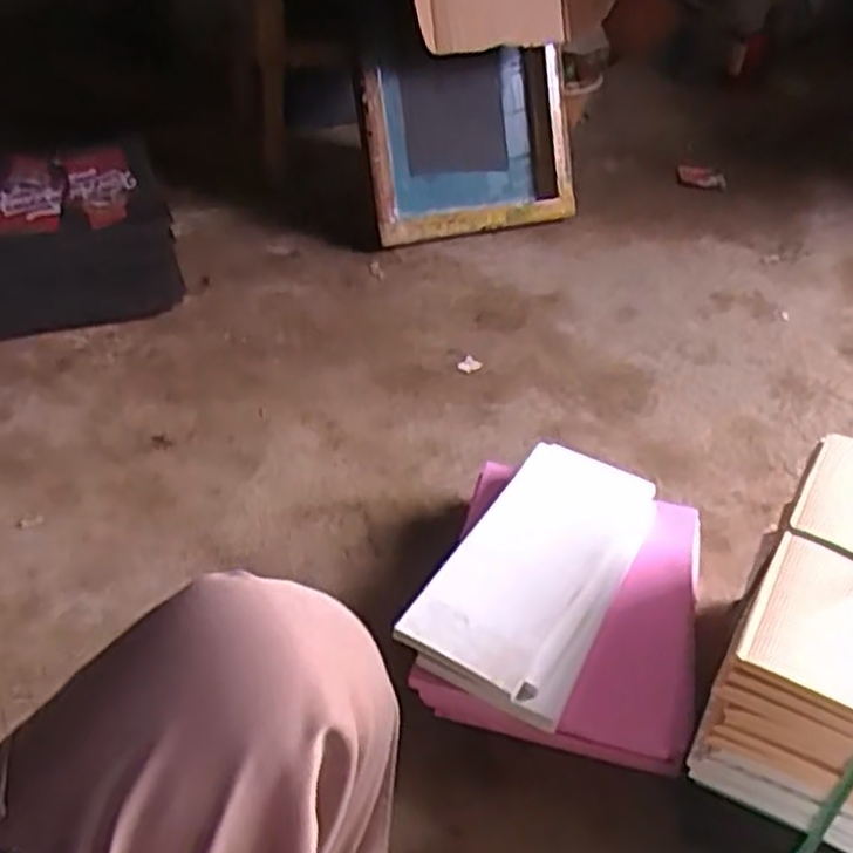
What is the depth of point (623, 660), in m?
0.776
